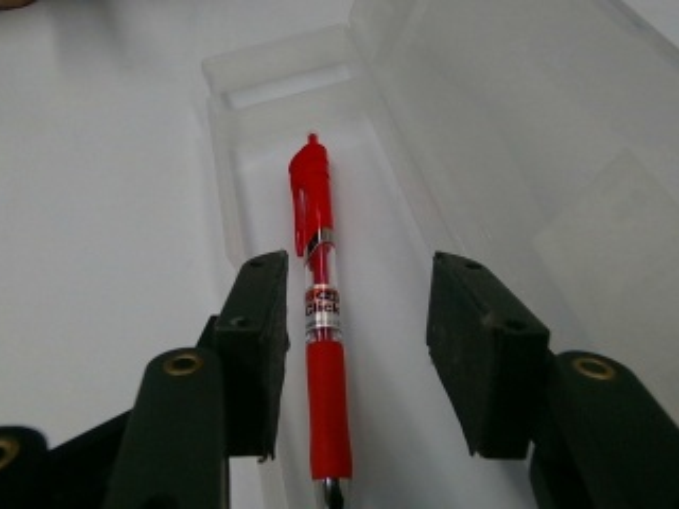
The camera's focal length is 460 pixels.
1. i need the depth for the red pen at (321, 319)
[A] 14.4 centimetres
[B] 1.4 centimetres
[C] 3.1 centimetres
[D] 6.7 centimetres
A
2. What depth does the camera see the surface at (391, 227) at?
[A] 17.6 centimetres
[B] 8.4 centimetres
A
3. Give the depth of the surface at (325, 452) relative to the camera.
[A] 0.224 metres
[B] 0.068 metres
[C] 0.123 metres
C
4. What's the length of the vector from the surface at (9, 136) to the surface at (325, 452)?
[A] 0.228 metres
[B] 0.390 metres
A
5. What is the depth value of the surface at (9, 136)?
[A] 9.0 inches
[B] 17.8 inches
A
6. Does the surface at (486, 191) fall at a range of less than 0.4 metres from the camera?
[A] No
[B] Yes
B
